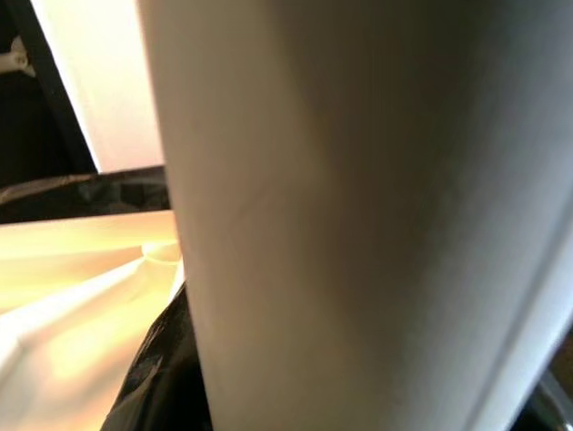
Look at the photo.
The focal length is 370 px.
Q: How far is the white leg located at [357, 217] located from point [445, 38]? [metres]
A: 0.024
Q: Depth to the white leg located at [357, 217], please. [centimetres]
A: 5.1
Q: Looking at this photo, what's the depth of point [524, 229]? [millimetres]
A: 51
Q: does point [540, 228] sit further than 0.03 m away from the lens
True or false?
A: True.
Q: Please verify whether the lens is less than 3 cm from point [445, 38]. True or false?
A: False.
